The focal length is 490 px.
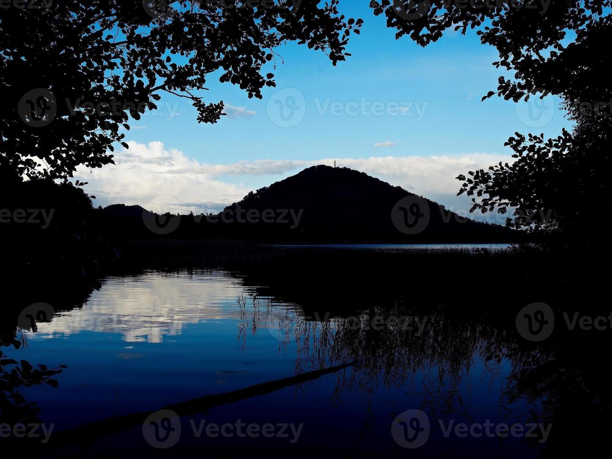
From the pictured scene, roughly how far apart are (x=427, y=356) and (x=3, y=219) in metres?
9.50

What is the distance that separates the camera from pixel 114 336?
577 inches

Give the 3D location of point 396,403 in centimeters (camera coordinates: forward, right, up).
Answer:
(900, 168, -323)

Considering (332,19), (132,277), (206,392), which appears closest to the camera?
(332,19)

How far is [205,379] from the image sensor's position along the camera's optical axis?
408 inches

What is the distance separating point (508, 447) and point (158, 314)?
15.0 meters

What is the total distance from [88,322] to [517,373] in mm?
14020

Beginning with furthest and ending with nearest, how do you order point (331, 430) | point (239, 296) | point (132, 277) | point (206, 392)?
point (132, 277) → point (239, 296) → point (206, 392) → point (331, 430)

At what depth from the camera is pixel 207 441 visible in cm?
725

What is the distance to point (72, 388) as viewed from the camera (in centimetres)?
950

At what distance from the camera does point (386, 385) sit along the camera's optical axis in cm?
997

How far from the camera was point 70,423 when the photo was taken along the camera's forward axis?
25.8ft

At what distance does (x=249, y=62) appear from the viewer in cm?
685

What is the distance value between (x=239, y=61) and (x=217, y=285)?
24.7m

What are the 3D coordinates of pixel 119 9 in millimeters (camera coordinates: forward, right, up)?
(6406, -2435, 2875)

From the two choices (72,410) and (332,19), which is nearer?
(332,19)

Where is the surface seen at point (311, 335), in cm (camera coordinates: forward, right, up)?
(1465, 16, -318)

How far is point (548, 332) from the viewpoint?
12.4 meters

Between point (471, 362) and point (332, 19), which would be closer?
point (332, 19)

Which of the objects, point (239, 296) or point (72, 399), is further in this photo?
point (239, 296)

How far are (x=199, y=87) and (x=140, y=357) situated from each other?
7.17m

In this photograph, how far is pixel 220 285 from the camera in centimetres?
3003

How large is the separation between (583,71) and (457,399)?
6.39 m
